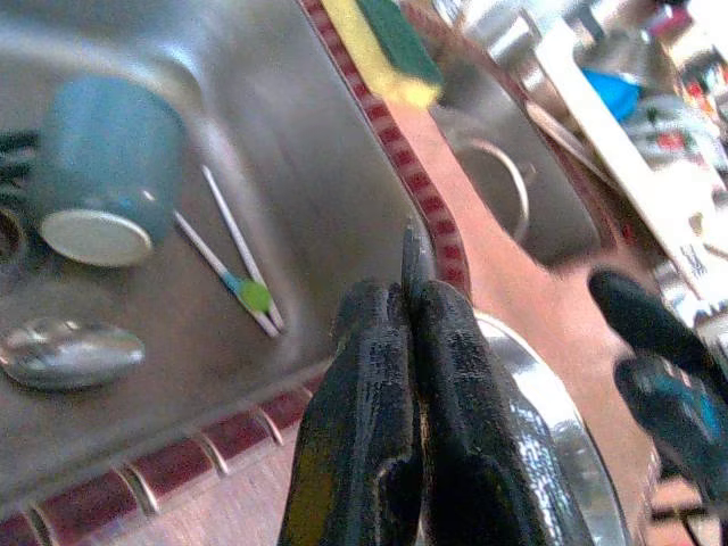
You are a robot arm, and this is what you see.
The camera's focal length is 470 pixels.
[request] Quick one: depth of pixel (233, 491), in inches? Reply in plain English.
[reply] Looks like 5.1 inches.
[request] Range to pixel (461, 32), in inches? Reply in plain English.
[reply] Approximately 23.9 inches.
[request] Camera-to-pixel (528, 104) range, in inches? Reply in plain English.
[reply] About 26.9 inches.
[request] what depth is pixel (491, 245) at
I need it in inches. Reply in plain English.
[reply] I'd estimate 12.9 inches.
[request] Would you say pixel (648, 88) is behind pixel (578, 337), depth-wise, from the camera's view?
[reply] yes
